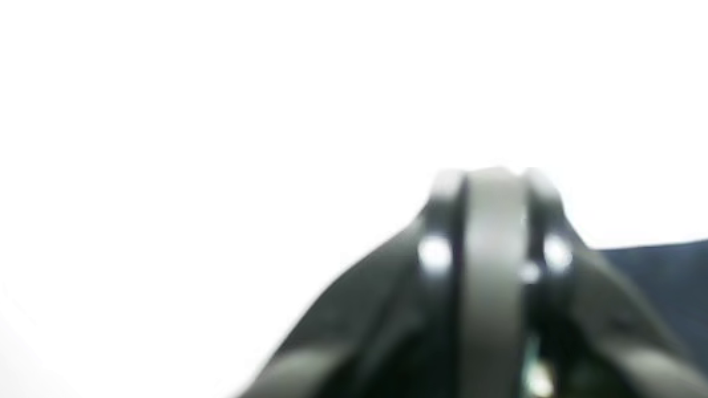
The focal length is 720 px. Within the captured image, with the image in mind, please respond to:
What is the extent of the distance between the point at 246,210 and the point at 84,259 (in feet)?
0.180

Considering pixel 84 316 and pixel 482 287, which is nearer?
pixel 482 287

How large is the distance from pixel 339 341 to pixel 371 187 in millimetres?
122

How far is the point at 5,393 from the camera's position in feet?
0.754

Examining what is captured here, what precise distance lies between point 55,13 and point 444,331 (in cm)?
22.3

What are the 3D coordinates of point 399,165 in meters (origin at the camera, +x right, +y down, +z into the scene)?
(0.013, -0.009, 0.202)

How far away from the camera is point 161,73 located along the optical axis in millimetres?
245

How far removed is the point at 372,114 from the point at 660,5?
83 mm

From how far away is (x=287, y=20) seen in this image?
0.761 feet

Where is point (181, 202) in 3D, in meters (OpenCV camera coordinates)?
(-0.049, 0.002, 0.227)

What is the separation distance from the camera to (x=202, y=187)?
225 mm

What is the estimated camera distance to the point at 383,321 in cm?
8.7

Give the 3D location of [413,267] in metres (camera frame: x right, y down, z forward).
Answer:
(0.008, 0.009, 0.094)

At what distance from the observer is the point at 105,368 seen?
219 mm

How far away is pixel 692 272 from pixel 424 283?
97 millimetres

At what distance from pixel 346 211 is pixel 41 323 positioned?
10.1cm

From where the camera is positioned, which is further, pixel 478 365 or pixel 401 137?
pixel 401 137

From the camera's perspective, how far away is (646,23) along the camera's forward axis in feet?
0.607

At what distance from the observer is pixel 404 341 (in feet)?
0.289

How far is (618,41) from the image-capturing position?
187mm

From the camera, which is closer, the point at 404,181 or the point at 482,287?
the point at 482,287
